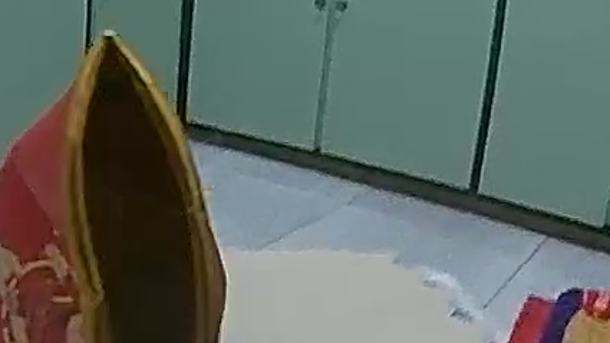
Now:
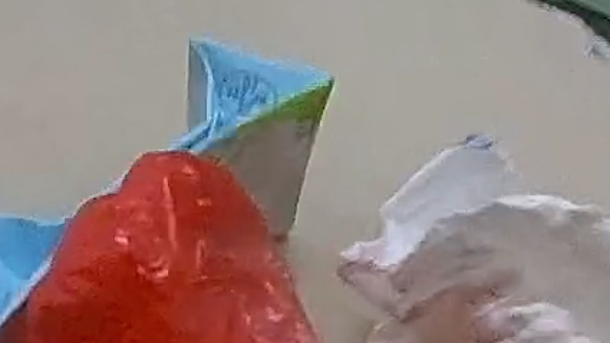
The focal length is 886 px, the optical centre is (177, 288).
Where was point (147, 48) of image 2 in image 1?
out of view
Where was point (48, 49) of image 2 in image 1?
out of view
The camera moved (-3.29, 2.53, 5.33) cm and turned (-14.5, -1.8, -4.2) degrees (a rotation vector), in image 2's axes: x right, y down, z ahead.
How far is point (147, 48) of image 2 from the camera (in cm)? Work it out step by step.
Same point in image 1: out of view, so can't triangulate
Depth ≈ 32.3 cm
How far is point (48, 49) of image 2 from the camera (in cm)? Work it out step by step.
Same point in image 1: out of view, so can't triangulate
Depth ≈ 31.7 cm
